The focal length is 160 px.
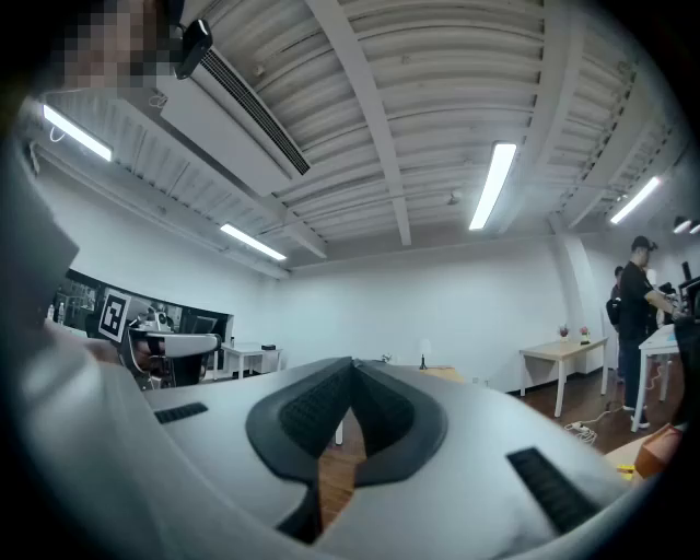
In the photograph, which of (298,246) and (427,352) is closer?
(427,352)

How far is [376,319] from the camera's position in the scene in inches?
94.76

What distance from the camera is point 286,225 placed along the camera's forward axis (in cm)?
201.3

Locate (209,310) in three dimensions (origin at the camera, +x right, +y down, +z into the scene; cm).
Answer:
(-243.9, 59.9, 237.8)

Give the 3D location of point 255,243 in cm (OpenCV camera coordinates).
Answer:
(-123.2, -43.0, 200.4)

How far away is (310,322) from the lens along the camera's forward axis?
2884mm

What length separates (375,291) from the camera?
2517 mm

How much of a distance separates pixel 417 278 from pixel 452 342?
100.8 cm

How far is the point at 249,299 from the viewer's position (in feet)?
10.375

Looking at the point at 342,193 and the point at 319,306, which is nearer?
the point at 342,193

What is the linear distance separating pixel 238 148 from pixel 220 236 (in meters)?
1.597

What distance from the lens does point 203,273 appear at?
7.714ft

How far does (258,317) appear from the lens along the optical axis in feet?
10.796

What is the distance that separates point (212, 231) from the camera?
2036mm

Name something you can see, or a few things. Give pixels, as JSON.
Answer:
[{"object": "person", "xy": [634, 312]}]

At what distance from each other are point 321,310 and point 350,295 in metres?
0.610

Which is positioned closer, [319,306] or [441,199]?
[441,199]

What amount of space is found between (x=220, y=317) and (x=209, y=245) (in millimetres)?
1505
